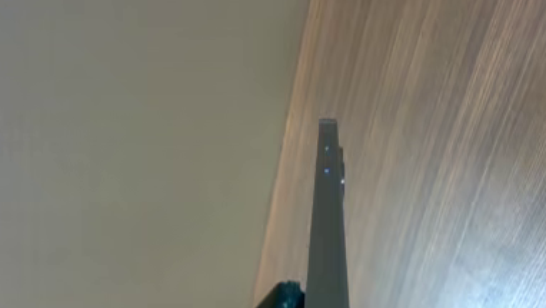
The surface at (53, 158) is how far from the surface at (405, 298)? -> around 381 millimeters
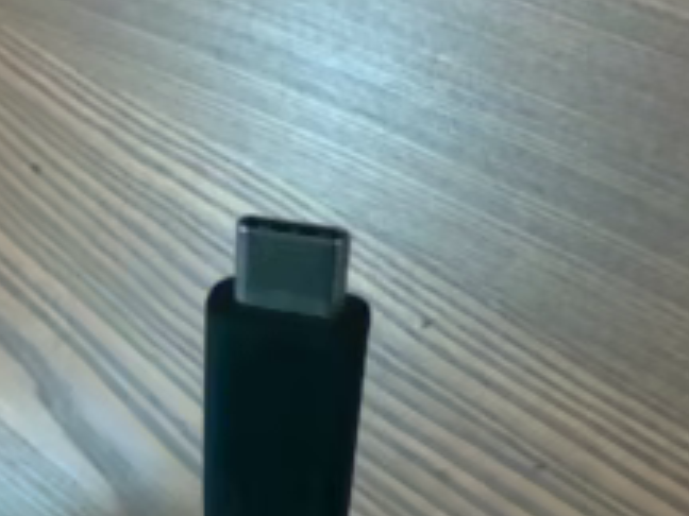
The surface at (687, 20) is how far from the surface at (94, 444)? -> around 279 millimeters
